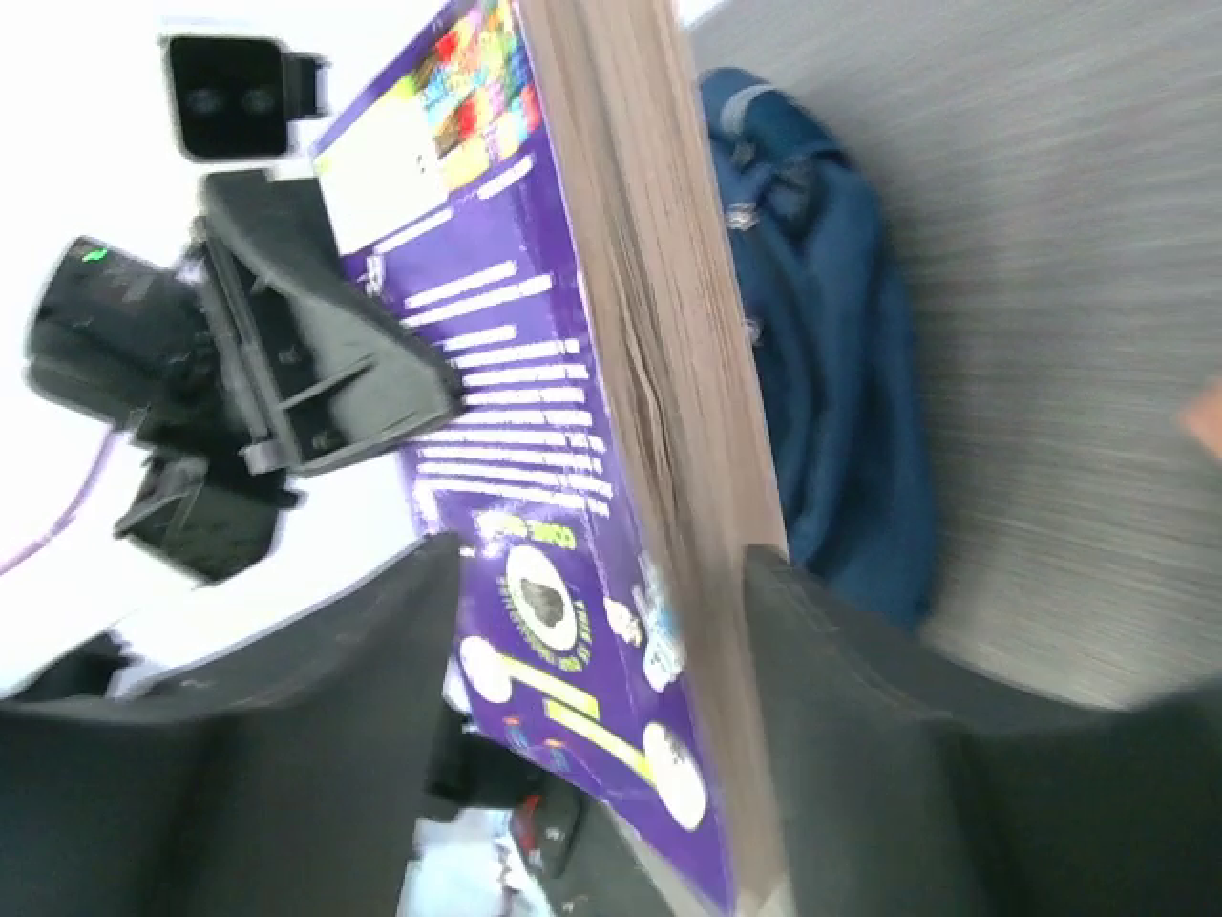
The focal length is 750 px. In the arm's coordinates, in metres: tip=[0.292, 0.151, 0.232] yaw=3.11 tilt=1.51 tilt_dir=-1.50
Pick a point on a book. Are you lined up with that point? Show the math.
Book: at (575, 423)
Spot straight below the gripper: (617, 552)
Error right in the picture ≈ 0.008 m, ignoring height (the point only appears left of the landing spot because of the viewpoint)
Error up in the picture ≈ 0.021 m
Picture right, in the arm's axes = (cos(yaw), sin(yaw)) = (cos(3.11), sin(3.11)) = (-1.000, 0.032)
Picture up, in the arm's axes = (-sin(yaw), cos(yaw)) = (-0.032, -1.000)
Move = error right × picture right + error up × picture up = 0.008 × (-1.000, 0.032) + 0.021 × (-0.032, -1.000) = (-0.009, -0.021) m
Target = tip + move = (0.292, 0.151) + (-0.009, -0.021) = (0.283, 0.130) m
Distance to move = √((-0.009)² + (-0.021)²) = 0.023 m
Lined up (within 0.02 m)? 0.023 ≥ 0.02, so no
